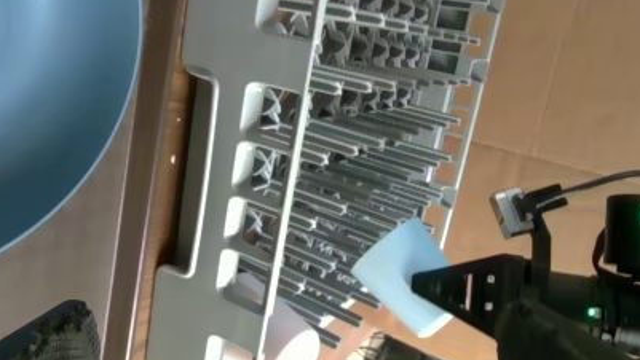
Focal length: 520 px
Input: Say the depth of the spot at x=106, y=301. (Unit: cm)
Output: Estimated at 36 centimetres.
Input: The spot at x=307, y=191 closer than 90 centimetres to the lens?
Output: Yes
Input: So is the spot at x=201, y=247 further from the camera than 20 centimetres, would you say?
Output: Yes
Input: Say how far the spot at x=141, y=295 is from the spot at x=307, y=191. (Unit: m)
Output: The distance is about 0.16 metres.
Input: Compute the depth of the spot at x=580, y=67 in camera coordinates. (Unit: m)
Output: It's 0.82 metres away.
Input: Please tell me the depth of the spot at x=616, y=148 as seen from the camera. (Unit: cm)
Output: Its depth is about 82 centimetres.
